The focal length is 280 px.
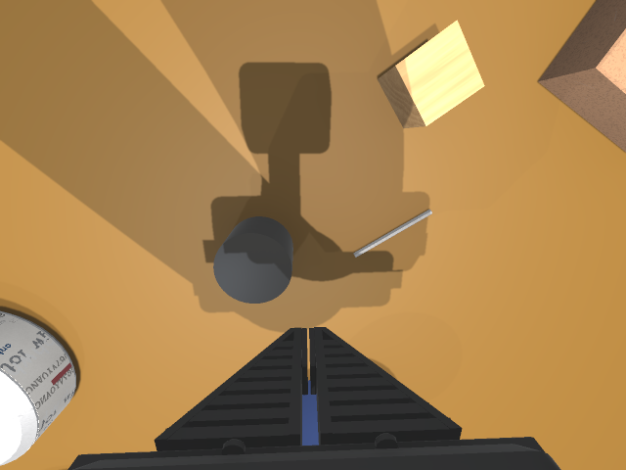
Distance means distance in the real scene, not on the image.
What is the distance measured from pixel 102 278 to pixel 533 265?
0.246m

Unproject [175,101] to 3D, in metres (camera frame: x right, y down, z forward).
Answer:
(-0.063, -0.061, 0.127)

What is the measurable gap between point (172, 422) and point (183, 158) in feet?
0.581

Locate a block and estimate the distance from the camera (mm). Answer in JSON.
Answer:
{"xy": [432, 79], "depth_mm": 106}

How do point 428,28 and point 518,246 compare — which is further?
point 518,246

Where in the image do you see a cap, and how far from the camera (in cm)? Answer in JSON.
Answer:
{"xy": [255, 260], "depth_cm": 12.5}

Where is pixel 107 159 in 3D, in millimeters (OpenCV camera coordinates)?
(-99, -36, 134)

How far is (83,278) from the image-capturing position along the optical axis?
15.3cm

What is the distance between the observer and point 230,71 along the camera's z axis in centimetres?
12.4

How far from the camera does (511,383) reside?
0.194m

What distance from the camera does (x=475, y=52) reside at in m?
0.127

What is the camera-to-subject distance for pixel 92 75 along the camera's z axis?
0.401 ft

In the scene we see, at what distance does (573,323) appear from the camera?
0.589 feet

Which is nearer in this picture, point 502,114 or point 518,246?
point 502,114

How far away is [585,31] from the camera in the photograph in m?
0.119

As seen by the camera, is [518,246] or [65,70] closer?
[65,70]

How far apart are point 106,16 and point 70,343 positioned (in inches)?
6.81

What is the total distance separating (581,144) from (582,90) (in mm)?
34

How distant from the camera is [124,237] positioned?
0.481 feet
